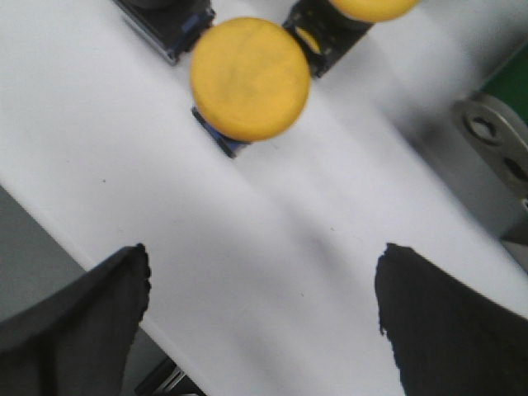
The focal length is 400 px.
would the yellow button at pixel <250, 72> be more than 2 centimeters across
Yes.
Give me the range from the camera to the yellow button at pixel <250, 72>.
12 centimeters.
